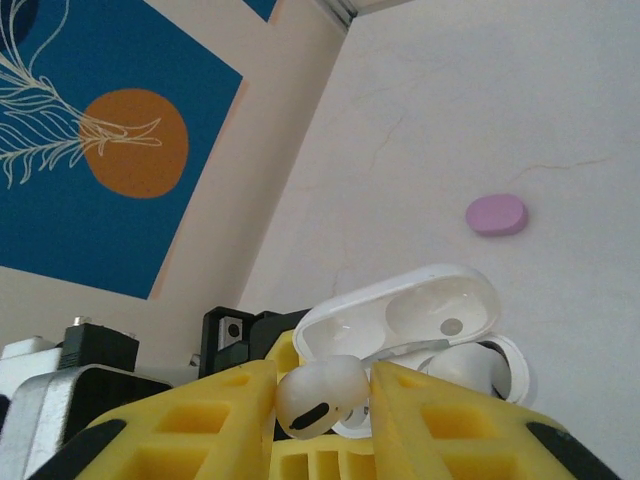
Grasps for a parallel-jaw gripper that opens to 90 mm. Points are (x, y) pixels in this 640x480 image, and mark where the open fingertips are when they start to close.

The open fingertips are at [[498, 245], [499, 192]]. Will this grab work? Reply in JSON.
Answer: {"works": true}

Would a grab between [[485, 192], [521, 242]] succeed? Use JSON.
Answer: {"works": true}

